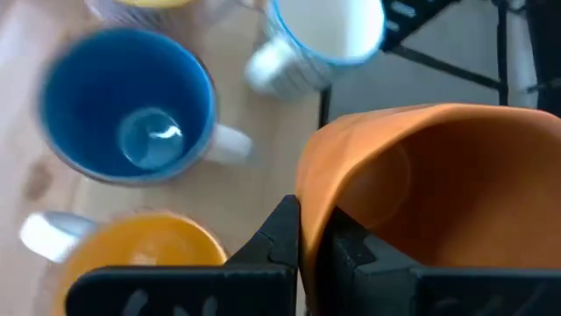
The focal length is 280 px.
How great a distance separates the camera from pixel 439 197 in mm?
139

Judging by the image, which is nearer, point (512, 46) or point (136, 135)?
point (136, 135)

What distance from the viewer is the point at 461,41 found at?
58.14 inches

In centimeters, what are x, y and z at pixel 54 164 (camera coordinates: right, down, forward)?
(-21.2, 0.4, 26.2)

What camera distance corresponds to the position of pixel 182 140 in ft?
0.825

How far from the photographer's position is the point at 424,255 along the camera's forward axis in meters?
0.135

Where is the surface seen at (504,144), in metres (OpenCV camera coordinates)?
(0.080, -0.006, 0.102)

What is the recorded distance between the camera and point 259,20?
0.304 m

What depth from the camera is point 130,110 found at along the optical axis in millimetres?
225

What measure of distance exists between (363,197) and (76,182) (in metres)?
0.262

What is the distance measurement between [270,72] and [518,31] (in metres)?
2.052

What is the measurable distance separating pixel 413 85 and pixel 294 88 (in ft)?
4.150

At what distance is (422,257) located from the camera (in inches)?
5.31

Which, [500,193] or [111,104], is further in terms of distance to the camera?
[111,104]

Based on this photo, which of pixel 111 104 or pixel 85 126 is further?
pixel 111 104

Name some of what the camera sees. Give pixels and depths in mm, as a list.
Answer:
- white striped mug [319, 39]: 197 mm
- yellow-lined mug [140, 249]: 148 mm
- orange mug [438, 189]: 140 mm

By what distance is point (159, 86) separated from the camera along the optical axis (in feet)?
0.675

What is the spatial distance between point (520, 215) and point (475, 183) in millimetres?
20
